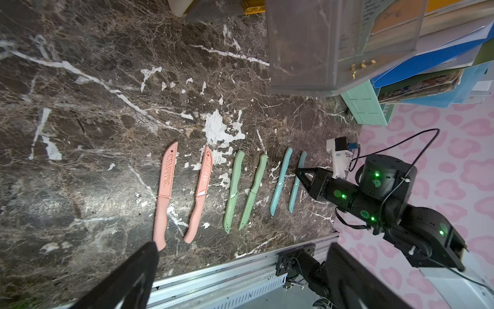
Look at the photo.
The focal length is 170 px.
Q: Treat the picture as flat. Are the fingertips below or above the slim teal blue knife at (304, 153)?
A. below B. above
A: A
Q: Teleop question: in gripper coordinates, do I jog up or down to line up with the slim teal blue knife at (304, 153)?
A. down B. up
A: A
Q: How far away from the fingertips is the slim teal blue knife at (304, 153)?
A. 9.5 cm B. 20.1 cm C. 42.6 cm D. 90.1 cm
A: C
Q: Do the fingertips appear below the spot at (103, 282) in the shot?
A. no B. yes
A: A
